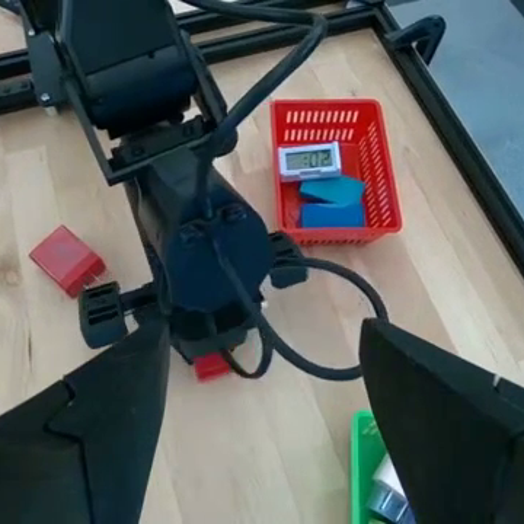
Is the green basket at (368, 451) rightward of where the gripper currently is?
yes
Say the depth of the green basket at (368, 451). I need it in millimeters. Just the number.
385
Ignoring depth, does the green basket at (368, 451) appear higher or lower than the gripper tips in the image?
lower
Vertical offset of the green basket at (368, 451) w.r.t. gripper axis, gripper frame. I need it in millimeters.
down by 227
